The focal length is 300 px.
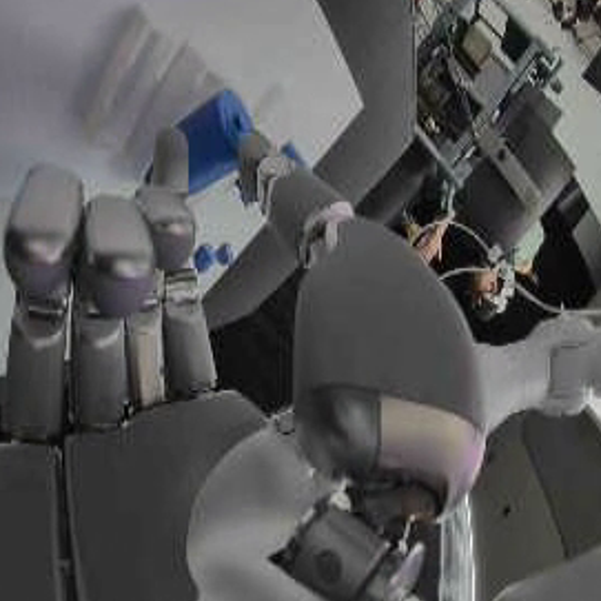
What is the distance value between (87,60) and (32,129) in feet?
0.122

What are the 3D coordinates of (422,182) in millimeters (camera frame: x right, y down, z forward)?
(622, -431, 1402)

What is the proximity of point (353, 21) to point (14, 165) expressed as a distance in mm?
235

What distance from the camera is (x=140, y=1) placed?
7.8 cm

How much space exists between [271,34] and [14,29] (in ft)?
0.431

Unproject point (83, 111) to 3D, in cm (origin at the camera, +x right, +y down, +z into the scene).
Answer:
(-9.6, -6.6, 9.6)

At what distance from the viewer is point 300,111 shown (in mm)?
221

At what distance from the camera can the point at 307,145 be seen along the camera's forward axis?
10.89 inches

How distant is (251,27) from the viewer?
0.127m

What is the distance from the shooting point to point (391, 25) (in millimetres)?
221

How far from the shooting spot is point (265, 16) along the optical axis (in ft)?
0.414

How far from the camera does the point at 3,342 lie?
17.1 cm

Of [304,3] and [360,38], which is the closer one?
[304,3]

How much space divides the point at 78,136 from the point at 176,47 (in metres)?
0.060

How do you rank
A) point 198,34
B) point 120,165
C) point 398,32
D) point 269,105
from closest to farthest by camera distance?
point 198,34
point 120,165
point 269,105
point 398,32

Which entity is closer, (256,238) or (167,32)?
(167,32)

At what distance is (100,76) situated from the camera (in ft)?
0.297

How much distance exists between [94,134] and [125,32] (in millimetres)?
46

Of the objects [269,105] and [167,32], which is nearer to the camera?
[167,32]

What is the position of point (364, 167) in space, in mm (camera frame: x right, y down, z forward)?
(119, -180, 504)

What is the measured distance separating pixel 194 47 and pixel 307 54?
0.295 ft

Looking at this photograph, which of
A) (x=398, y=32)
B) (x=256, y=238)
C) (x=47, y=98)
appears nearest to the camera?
(x=47, y=98)

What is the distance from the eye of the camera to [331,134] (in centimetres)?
29.8
